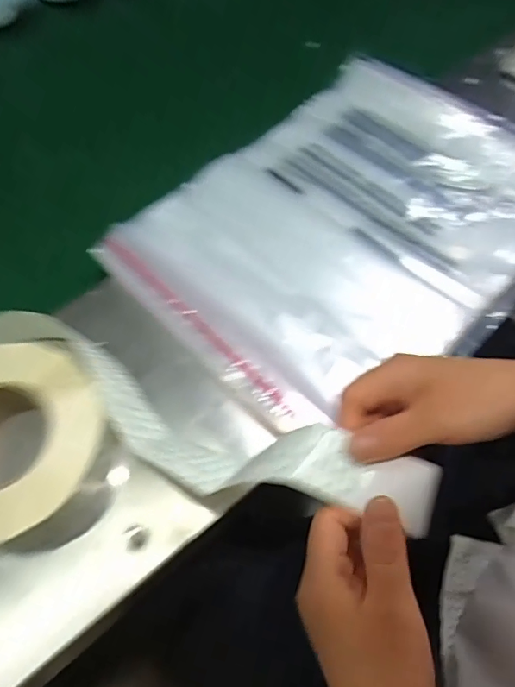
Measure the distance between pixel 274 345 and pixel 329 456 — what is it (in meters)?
0.152

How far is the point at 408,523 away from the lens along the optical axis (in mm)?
269

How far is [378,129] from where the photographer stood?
540mm

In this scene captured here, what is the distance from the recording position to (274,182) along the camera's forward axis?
510mm

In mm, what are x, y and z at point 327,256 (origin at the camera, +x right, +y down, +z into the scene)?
(65, -80, 451)

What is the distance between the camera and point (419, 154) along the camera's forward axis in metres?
0.515

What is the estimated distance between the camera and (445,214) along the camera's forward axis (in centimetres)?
47.4

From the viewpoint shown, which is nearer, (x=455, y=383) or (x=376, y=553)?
(x=376, y=553)

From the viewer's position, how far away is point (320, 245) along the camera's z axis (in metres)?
0.458

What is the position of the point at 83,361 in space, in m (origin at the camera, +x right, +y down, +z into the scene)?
(-0.134, 0.014, 0.380)

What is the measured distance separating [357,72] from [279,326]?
36.1cm

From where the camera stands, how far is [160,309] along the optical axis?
1.416ft

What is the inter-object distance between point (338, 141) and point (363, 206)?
0.334 feet

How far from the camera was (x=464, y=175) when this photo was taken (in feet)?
1.632

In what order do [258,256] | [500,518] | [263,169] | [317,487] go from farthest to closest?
[263,169] → [258,256] → [500,518] → [317,487]

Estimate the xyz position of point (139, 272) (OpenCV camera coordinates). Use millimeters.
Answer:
(-108, -65, 455)

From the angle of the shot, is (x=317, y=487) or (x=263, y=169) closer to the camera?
(x=317, y=487)

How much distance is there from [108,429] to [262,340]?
0.466ft

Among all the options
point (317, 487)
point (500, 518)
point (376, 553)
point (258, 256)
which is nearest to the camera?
point (376, 553)

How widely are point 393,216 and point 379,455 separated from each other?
0.289 m

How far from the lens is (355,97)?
56.9 centimetres

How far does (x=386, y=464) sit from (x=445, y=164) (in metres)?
0.366

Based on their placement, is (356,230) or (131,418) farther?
(356,230)
